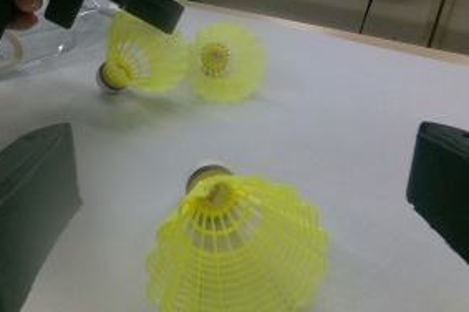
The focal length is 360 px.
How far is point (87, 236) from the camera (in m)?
0.174
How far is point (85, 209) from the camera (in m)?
0.189
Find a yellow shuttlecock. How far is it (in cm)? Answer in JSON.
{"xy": [236, 261], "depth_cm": 15.8}
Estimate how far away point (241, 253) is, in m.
0.162
